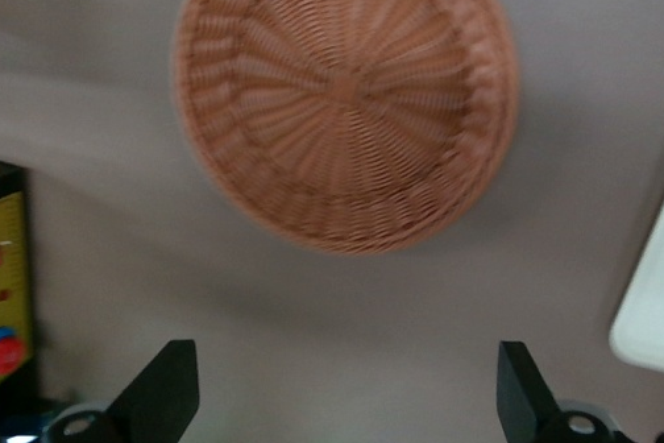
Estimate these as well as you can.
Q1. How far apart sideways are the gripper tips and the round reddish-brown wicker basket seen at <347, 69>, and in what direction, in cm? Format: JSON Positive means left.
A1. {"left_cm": 2.5}

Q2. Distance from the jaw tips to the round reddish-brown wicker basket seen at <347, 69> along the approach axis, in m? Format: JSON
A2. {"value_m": 0.323}

